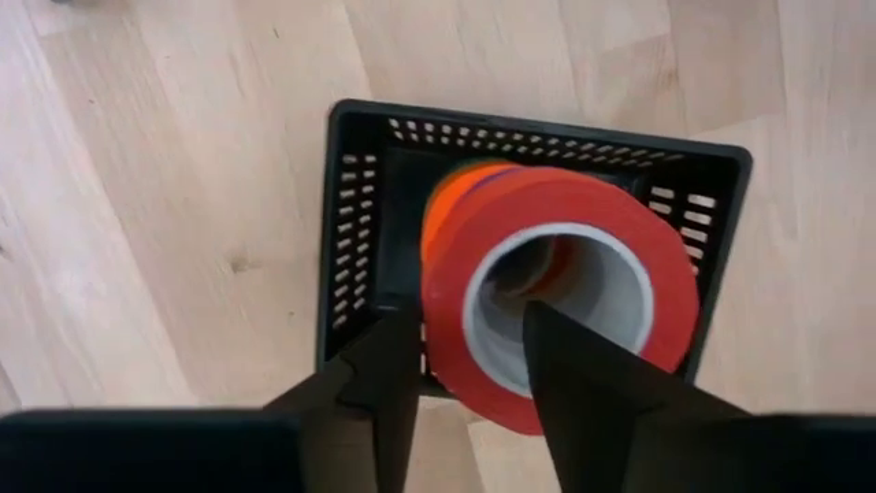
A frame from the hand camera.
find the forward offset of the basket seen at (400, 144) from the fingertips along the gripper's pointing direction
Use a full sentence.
The approach depth from the fingertips to the basket seen at (400, 144) is about 11.0 cm.
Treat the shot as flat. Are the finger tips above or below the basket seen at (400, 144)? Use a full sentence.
In the shot, the finger tips are below the basket seen at (400, 144).
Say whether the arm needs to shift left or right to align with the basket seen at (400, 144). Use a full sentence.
Measured against the claw, the basket seen at (400, 144) lies left.
